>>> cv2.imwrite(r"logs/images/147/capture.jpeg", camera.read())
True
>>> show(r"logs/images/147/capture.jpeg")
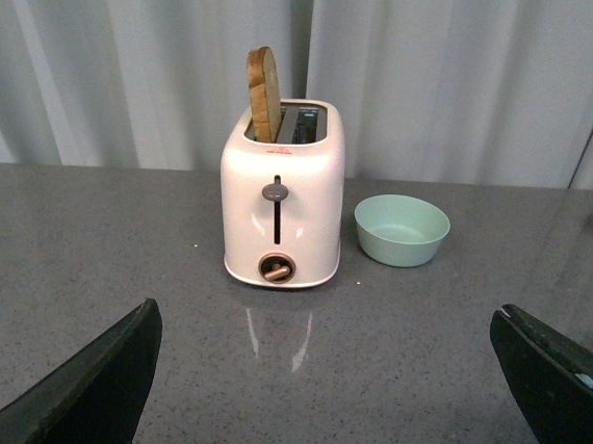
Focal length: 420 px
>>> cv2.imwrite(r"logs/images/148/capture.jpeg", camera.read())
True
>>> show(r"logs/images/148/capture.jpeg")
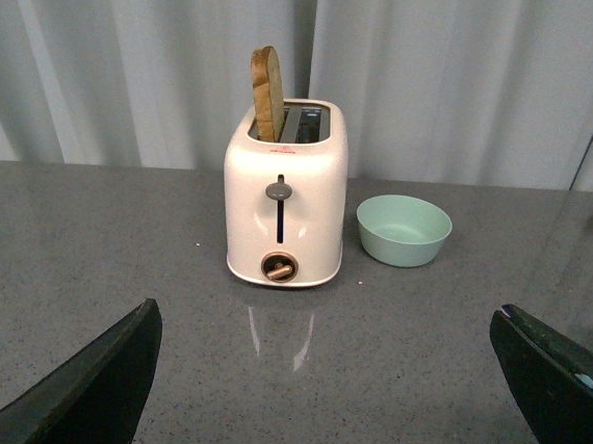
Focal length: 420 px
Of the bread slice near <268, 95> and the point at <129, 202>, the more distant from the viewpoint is the point at <129, 202>.
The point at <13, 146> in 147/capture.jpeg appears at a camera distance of 740 mm.
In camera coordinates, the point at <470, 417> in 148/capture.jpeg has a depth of 344 mm.
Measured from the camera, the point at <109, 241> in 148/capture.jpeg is 547 mm away.
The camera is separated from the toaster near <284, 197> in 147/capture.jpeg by 378 mm.
